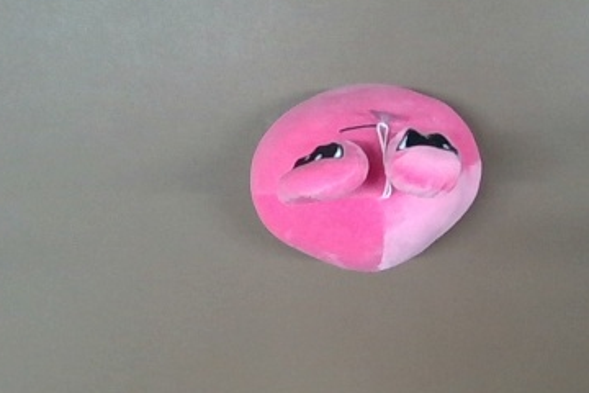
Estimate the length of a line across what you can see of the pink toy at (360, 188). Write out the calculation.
Real size ~ 14.4 cm
Edges: (335, 265), (394, 88)
Size in pixels = sqrt((394 - 335)**2 + (265 - 88)**2) = 187 px
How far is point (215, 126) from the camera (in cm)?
57.8
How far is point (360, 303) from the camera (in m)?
0.614
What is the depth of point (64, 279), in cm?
61.8
